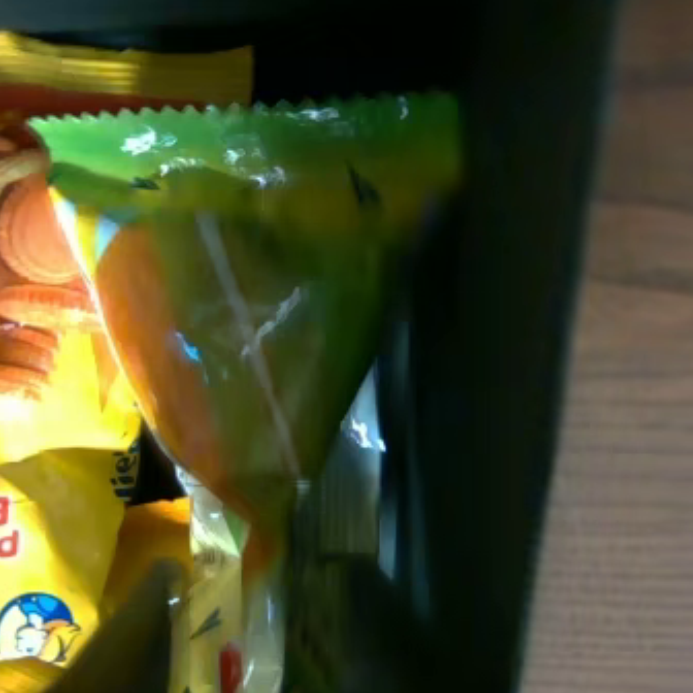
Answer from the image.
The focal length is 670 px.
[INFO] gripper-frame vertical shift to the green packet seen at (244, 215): up 5 cm
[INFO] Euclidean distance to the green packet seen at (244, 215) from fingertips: 5 cm
